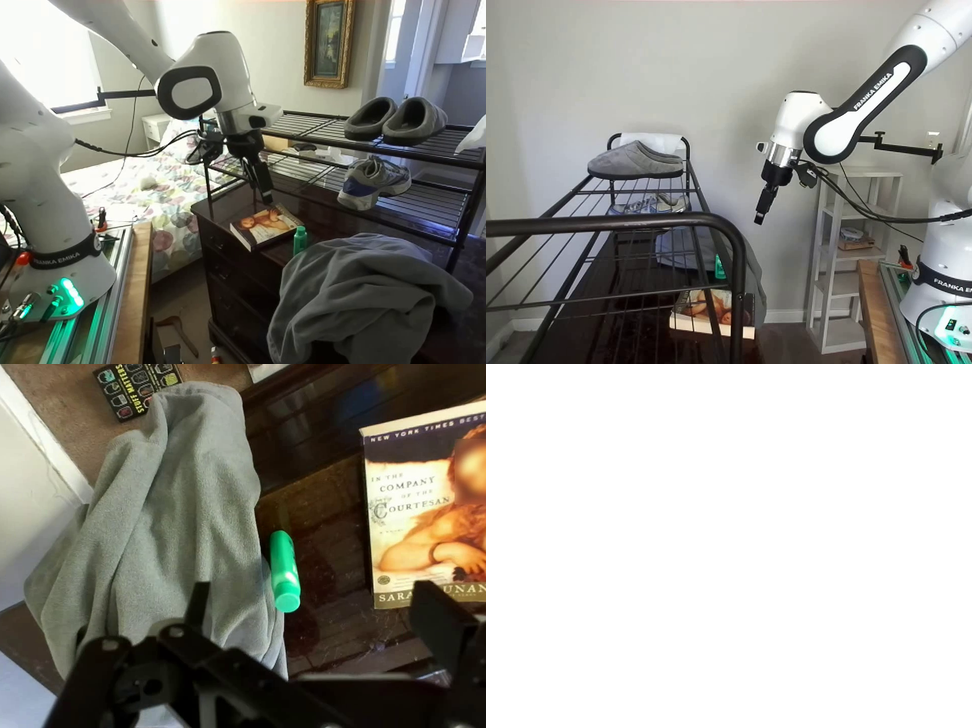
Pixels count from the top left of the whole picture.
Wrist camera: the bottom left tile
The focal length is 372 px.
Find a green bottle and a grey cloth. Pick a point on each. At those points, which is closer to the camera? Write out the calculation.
Green bottle: at (284, 565), depth ≈ 34.2 cm
Grey cloth: at (191, 515), depth ≈ 37.7 cm
Depths: 34.2 < 37.7
Closer to the camera: green bottle
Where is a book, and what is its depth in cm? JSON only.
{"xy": [438, 510], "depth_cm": 34.9}
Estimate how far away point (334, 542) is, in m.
0.403
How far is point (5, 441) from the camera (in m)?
0.880
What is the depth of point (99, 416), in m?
0.975
